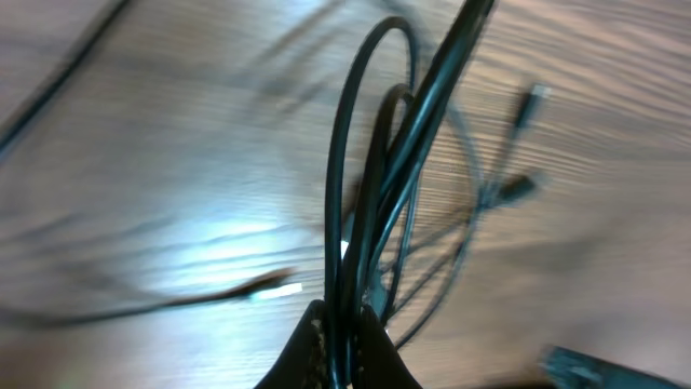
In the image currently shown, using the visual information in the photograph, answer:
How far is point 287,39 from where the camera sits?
7.21 inches

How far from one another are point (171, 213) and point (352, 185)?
0.113 metres

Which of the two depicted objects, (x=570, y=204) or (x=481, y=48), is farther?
(x=570, y=204)

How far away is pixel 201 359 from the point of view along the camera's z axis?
26.8 centimetres

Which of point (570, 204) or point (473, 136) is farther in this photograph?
point (570, 204)

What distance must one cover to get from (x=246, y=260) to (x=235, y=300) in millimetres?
36

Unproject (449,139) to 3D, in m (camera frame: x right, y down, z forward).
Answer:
(0.069, -0.037, 0.236)

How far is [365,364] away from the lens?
0.063 meters

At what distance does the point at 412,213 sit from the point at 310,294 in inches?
3.88

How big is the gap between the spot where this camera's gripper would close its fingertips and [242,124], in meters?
0.138

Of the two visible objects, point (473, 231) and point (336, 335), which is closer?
point (336, 335)

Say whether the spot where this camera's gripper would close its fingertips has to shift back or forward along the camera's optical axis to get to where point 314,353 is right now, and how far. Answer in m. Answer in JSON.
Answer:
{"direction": "back", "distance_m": 0.028}

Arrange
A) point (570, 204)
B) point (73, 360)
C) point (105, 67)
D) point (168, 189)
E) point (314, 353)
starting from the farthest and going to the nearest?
point (570, 204), point (73, 360), point (168, 189), point (105, 67), point (314, 353)

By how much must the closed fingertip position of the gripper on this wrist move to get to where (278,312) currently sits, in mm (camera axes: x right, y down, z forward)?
(-51, 56, 172)

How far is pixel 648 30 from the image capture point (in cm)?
23.7

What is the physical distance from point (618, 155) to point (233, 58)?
301mm

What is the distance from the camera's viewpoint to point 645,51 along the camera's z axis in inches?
9.62

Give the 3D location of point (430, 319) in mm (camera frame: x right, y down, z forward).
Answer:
(76, 112, 316)

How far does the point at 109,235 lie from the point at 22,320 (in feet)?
0.268

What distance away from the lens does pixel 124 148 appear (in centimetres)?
18.7

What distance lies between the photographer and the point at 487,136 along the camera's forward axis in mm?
243

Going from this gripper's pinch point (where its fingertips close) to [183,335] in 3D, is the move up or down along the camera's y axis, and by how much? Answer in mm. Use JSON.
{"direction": "down", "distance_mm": 68}

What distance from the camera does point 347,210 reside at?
23.9 cm

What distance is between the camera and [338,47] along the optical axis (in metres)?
0.191

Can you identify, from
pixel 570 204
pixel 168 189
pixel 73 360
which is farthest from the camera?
pixel 570 204

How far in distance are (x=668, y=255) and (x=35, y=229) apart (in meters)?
0.547

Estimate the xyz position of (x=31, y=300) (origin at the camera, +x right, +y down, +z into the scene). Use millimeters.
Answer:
(-192, 64, 212)
